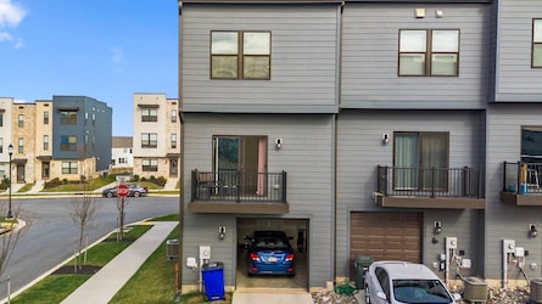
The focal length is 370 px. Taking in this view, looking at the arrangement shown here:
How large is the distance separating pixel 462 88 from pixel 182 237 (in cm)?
975

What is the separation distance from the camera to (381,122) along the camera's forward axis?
12107mm

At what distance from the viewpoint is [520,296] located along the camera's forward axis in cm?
1143

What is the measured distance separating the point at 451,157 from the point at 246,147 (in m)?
6.43

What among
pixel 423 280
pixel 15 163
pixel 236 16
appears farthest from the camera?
pixel 15 163

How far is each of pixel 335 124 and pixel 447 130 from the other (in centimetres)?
355

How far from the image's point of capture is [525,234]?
1211 centimetres

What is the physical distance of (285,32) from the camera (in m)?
11.4

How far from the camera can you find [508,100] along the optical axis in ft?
38.4

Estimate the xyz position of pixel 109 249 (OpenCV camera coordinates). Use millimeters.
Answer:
(-7234, 4361, 16179)

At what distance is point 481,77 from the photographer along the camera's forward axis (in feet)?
39.4

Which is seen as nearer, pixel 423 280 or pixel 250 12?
pixel 423 280

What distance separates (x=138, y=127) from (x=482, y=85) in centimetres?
3950

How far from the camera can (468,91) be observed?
472 inches

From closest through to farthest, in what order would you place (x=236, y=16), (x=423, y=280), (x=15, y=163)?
1. (x=423, y=280)
2. (x=236, y=16)
3. (x=15, y=163)

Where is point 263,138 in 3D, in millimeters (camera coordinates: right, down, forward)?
(-259, -436, 11606)

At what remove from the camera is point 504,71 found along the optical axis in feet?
38.6

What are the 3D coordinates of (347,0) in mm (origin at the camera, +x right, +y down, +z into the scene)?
(2346, -4718, 11817)

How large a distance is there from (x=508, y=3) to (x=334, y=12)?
17.1 ft

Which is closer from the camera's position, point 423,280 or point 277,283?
point 423,280

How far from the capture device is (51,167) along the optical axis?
42.8 meters

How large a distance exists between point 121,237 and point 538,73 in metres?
18.1

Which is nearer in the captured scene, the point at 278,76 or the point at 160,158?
the point at 278,76
